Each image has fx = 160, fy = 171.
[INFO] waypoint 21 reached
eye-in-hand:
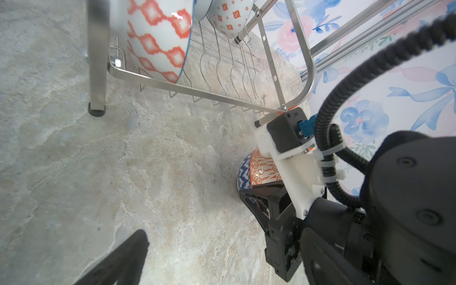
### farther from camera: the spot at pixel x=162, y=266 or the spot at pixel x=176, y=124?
the spot at pixel x=176, y=124

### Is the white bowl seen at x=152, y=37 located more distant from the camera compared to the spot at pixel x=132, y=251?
yes

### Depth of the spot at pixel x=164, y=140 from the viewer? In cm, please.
22.7 centimeters

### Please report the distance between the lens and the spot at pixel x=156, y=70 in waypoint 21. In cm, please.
14.8 centimeters

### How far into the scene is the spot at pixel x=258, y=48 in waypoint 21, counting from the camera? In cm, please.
50.8 centimeters

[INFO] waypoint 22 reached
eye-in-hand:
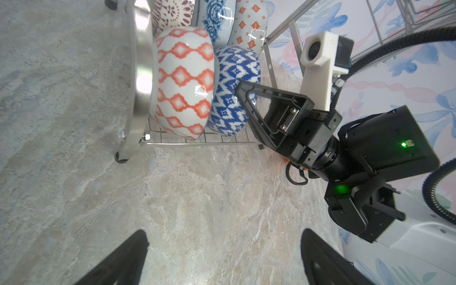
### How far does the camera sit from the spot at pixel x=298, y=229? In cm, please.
43.6 centimeters

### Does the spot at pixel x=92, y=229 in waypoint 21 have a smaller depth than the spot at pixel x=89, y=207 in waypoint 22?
yes

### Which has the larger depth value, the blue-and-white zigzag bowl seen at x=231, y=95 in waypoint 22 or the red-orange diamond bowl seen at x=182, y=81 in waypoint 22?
the blue-and-white zigzag bowl

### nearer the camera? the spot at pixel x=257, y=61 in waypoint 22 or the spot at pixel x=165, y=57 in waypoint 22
the spot at pixel x=165, y=57 in waypoint 22

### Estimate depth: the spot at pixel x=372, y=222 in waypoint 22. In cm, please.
21.2 centimeters

